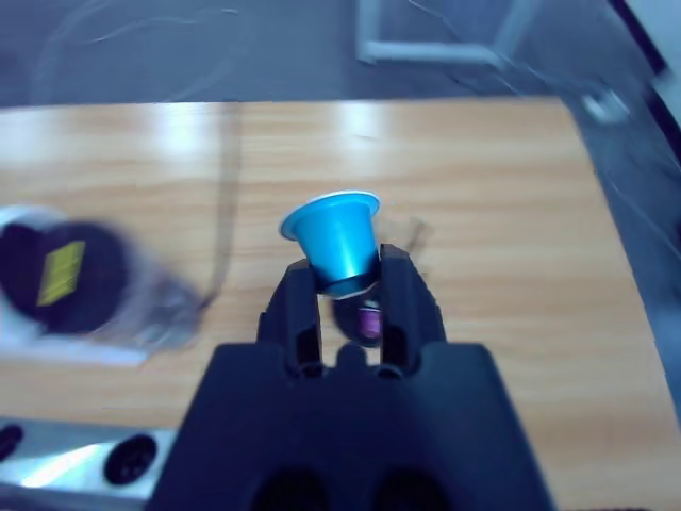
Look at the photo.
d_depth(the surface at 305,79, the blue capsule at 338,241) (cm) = 142.8
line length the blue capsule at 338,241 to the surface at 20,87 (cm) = 221.4
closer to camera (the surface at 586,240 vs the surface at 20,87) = surface at 586,240
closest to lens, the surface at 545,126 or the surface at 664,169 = surface at 545,126
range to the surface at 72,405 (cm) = 36.2
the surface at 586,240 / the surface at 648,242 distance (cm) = 123.6
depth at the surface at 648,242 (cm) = 131.7
